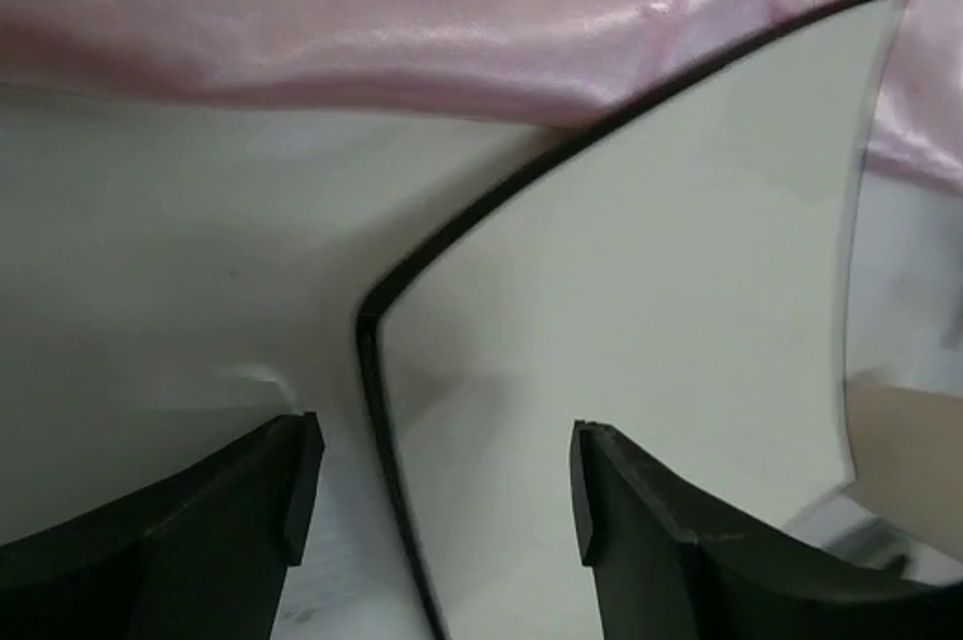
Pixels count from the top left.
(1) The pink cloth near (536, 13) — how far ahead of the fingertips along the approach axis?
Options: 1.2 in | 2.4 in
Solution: 2.4 in
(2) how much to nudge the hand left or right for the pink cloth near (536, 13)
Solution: right by 0.8 in
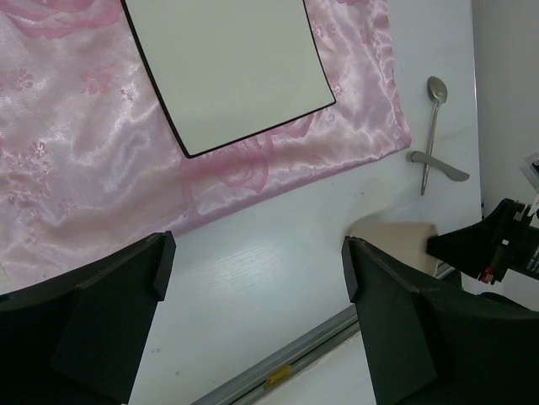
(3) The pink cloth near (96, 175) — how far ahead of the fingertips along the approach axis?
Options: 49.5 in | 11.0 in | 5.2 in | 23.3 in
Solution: 5.2 in
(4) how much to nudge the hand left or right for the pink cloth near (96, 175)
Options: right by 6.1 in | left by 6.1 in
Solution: left by 6.1 in
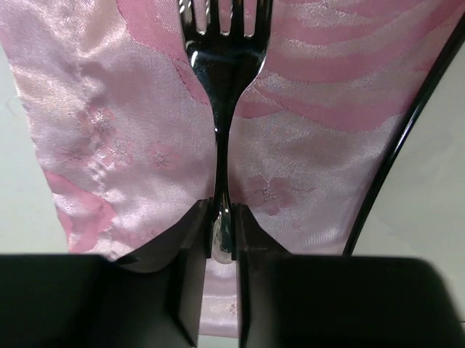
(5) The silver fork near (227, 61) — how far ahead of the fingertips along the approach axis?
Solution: 0.5 in
